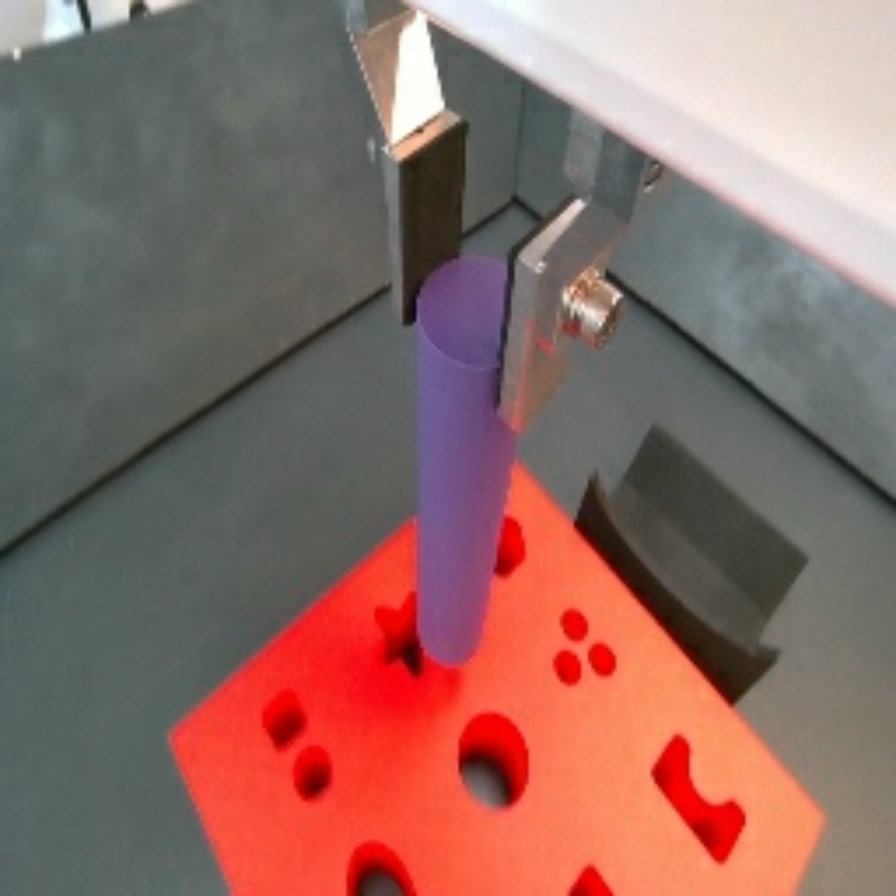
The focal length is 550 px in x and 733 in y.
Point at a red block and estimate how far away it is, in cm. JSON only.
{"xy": [330, 761], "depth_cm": 26.7}
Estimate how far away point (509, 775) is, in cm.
30.1
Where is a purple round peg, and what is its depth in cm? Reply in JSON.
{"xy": [463, 453], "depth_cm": 17.5}
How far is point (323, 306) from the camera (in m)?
0.48
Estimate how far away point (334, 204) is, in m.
0.48
